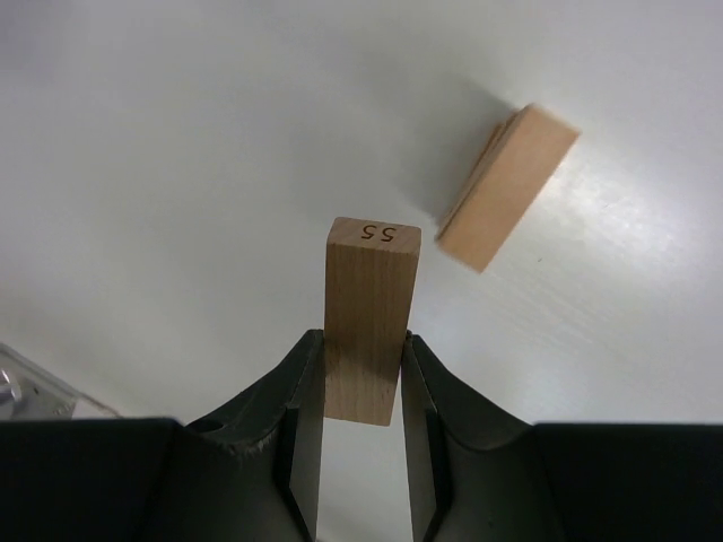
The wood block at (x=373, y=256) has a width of 23 millimetres.
